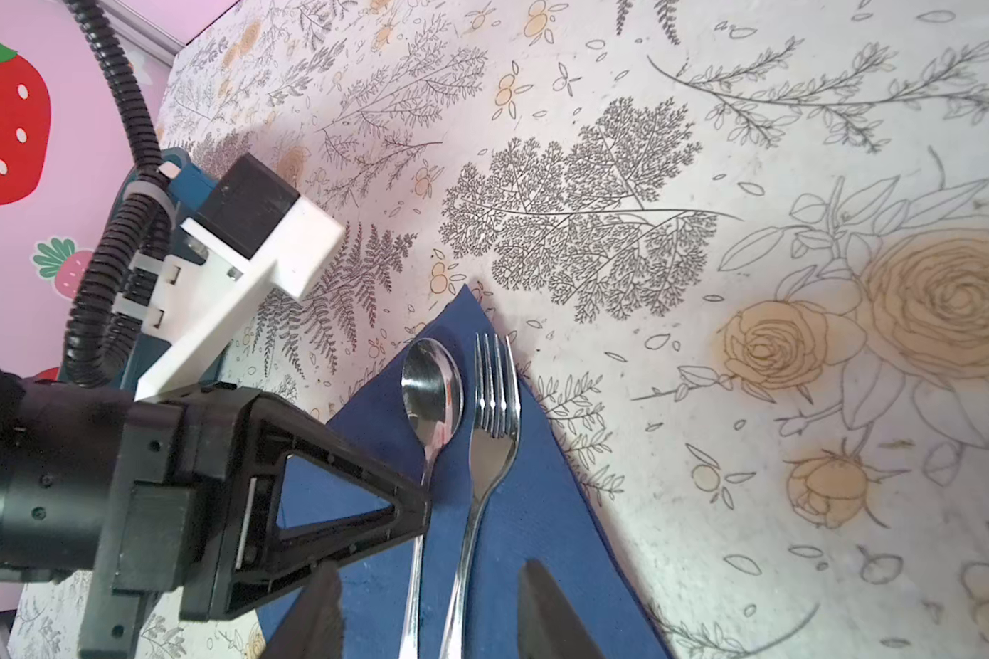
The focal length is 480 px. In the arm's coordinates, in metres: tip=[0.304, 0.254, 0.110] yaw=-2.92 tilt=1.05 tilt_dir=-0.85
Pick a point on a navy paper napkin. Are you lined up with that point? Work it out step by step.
Navy paper napkin: at (538, 519)
Spot straight below the gripper: (601, 565)
Offset right in the image ≈ -0.021 m
Offset up in the image ≈ 0.014 m
Image right, in the arm's axes = (cos(yaw), sin(yaw)) = (cos(-2.92), sin(-2.92)) = (-0.976, -0.220)
Image up, in the arm's axes = (-sin(yaw), cos(yaw)) = (0.220, -0.976)
Move = offset right · image right + offset up · image up = -0.021 · (-0.976, -0.220) + 0.014 · (0.220, -0.976) = (0.024, -0.009) m
Goal = tip + move = (0.304, 0.254) + (0.024, -0.009) = (0.328, 0.245) m
Length of the move = √(0.024² + (-0.009)²) = 0.026 m
Lined up (within 0.02 m)? 0.026 ≥ 0.02, so no
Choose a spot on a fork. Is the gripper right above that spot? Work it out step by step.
Fork: at (496, 376)
Spot straight below the gripper: (601, 565)
Offset right in the image ≈ -0.032 m
Offset up in the image ≈ 0.066 m
Image right, in the arm's axes = (cos(yaw), sin(yaw)) = (cos(-2.92), sin(-2.92)) = (-0.976, -0.220)
Image up, in the arm's axes = (-sin(yaw), cos(yaw)) = (0.220, -0.976)
Move = offset right · image right + offset up · image up = -0.032 · (-0.976, -0.220) + 0.066 · (0.220, -0.976) = (0.046, -0.057) m
Goal = tip + move = (0.304, 0.254) + (0.046, -0.057) = (0.350, 0.197) m
Length of the move = √(0.046² + (-0.057)²) = 0.073 m
Lined up (within 0.02 m)? 0.073 ≥ 0.02, so no
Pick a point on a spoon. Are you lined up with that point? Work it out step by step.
Spoon: at (434, 394)
Spot straight below the gripper: (601, 565)
Offset right in the image ≈ -0.062 m
Offset up in the image ≈ 0.063 m
Image right, in the arm's axes = (cos(yaw), sin(yaw)) = (cos(-2.92), sin(-2.92)) = (-0.976, -0.220)
Image up, in the arm's axes = (-sin(yaw), cos(yaw)) = (0.220, -0.976)
Move = offset right · image right + offset up · image up = -0.062 · (-0.976, -0.220) + 0.063 · (0.220, -0.976) = (0.074, -0.048) m
Goal = tip + move = (0.304, 0.254) + (0.074, -0.048) = (0.378, 0.206) m
Length of the move = √(0.074² + (-0.048)²) = 0.088 m
Lined up (within 0.02 m)? 0.088 ≥ 0.02, so no
